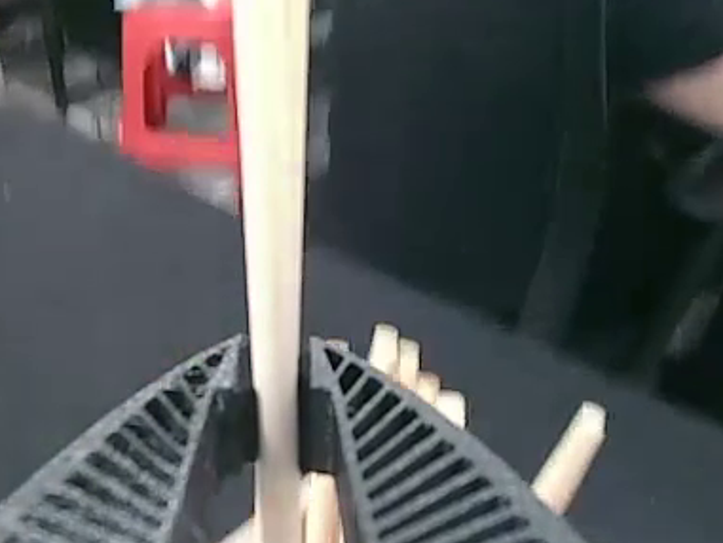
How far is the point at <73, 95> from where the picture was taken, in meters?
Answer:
1.861
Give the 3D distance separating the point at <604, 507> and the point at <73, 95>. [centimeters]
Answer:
173.2
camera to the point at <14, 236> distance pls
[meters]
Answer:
0.495
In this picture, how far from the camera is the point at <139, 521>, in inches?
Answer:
3.5
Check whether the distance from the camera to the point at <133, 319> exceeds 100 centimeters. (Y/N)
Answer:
N
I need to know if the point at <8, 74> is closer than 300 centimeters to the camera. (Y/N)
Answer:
Y
